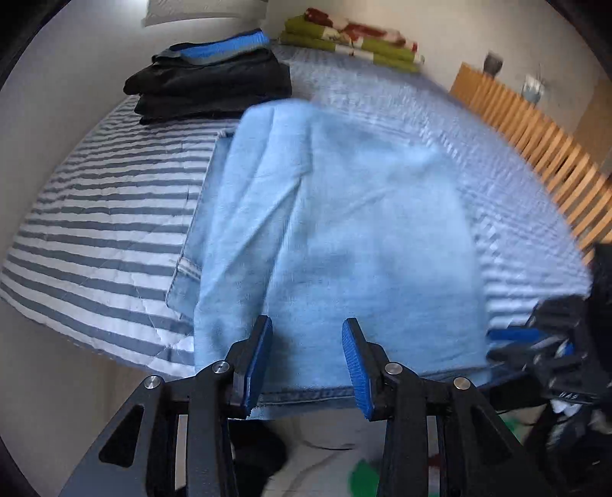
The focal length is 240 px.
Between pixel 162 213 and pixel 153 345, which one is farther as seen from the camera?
pixel 162 213

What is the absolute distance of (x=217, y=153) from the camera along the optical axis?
0.202m

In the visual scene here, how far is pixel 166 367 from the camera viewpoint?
13.2 centimetres

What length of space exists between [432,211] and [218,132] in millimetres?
278

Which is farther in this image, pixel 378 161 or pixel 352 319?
pixel 378 161

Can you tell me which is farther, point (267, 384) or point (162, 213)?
point (162, 213)

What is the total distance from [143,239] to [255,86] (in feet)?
0.955

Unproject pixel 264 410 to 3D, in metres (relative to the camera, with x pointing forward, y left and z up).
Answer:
(0.110, 0.023, -0.085)

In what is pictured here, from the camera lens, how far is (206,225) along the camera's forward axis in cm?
16.6

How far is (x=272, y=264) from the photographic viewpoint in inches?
5.68

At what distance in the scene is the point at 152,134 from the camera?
0.263 metres

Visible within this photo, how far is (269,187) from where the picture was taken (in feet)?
0.533

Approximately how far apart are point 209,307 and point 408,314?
5.00 inches

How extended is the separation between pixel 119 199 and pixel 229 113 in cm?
21.6

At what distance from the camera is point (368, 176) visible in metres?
0.195

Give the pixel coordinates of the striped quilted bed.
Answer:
(100,213)

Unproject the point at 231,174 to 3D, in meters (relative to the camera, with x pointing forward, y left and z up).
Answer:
(0.168, 0.058, 0.065)

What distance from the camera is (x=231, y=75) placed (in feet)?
0.882
